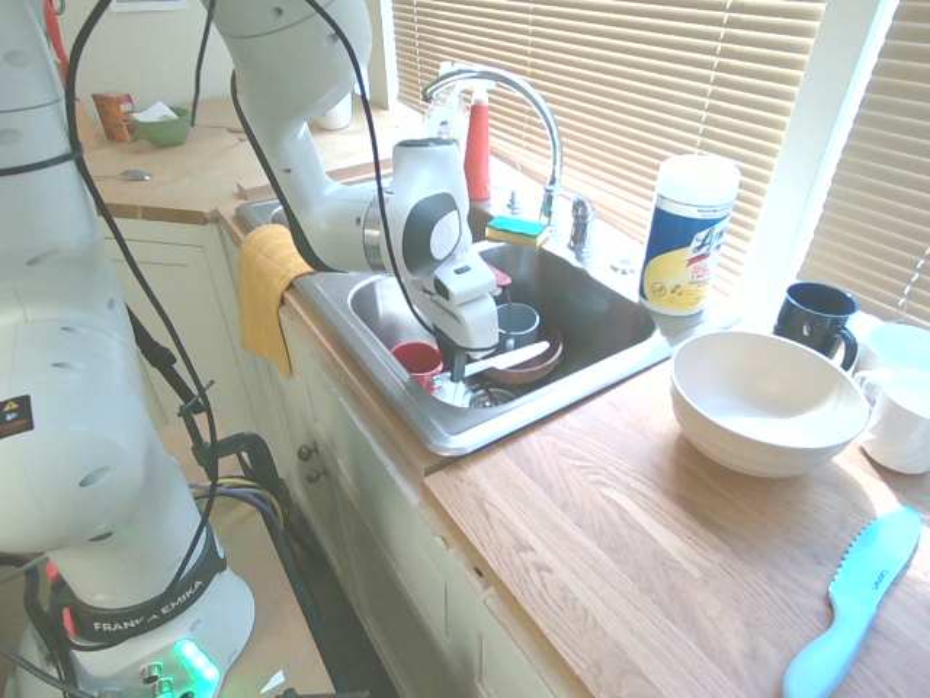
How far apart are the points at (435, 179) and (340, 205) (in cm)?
10.5
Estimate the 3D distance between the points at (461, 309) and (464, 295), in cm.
1.7
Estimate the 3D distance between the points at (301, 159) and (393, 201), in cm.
9.9
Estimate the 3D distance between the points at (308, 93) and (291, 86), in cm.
1.4
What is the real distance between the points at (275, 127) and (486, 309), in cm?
30.5
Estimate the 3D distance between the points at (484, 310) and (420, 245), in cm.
13.9
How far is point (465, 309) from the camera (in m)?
0.686
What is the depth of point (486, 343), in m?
0.714
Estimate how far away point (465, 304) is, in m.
0.688
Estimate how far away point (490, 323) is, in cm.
70.5
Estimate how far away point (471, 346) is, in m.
0.709
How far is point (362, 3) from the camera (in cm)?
43.7
